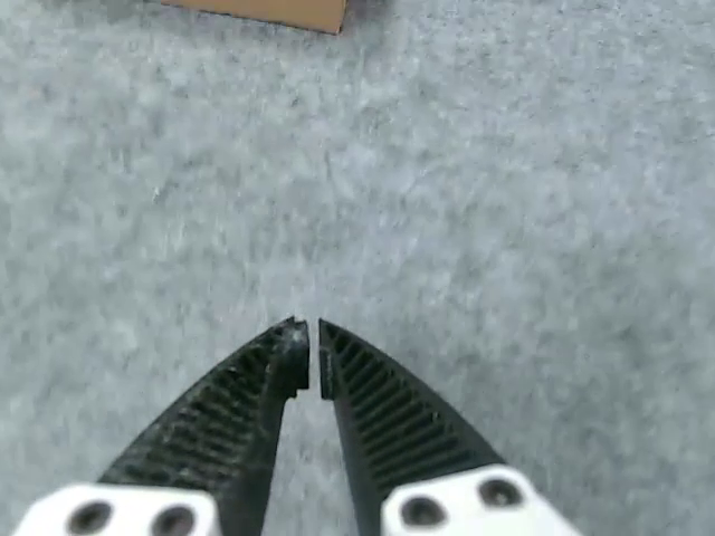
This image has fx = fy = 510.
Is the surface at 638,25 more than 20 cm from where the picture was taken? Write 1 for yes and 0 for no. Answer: 1
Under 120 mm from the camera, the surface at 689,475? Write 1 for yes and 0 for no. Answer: 0
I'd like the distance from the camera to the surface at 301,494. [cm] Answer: 15.5
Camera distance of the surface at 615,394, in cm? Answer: 17.2
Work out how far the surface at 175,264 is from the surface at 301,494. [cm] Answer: 8.8
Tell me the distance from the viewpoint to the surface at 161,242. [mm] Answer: 182
